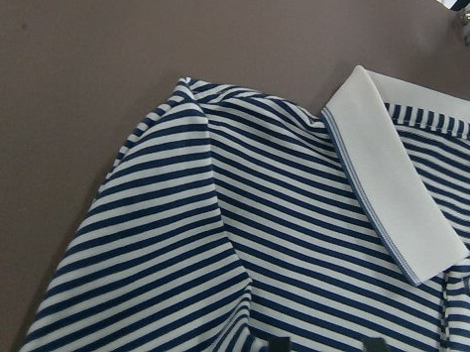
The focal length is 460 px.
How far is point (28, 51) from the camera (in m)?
0.229
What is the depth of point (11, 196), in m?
0.198
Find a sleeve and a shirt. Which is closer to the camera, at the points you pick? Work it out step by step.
Sleeve: pixel (151, 277), depth ≈ 19.4 cm
Shirt: pixel (415, 217), depth ≈ 23.9 cm
Depths: 19.4 < 23.9
Closer to the camera: sleeve
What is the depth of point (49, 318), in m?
0.176
